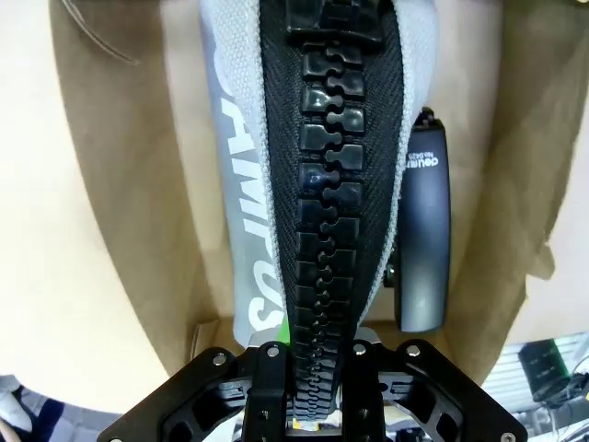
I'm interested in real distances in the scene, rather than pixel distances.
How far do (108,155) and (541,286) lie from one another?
31.5 cm

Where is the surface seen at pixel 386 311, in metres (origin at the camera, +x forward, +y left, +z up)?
(0.252, -0.073, -0.066)

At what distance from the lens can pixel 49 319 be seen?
14.5 cm

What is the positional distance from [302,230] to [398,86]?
0.118ft

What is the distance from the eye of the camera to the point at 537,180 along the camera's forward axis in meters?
0.118

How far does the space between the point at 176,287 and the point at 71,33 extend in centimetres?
14.7

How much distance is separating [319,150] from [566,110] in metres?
0.104

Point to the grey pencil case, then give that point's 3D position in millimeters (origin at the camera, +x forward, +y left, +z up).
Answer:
[235, 183], at (135, 24, 18)

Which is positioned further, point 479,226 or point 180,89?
point 479,226

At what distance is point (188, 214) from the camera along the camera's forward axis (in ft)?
0.670

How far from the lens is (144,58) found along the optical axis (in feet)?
0.452

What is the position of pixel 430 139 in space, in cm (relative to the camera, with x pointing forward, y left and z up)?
(15.2, -6.7, 4.3)

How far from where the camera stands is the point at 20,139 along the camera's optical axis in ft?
0.307

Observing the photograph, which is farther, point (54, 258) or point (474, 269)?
point (474, 269)

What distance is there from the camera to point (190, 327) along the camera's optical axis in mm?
207

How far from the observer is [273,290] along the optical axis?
0.146 m

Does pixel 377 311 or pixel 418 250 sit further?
pixel 377 311

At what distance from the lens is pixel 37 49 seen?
0.077m

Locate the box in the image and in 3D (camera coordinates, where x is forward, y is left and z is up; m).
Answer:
(121, 230), at (0.133, 0.076, -0.001)
